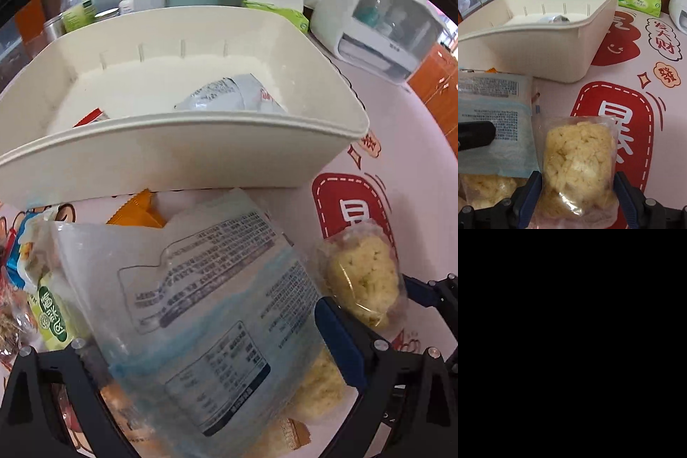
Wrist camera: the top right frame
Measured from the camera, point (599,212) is 0.082 m away.
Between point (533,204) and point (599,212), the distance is 0.046 m.
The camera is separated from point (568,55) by 0.133 m.
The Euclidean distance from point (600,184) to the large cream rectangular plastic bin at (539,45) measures 0.135 m.
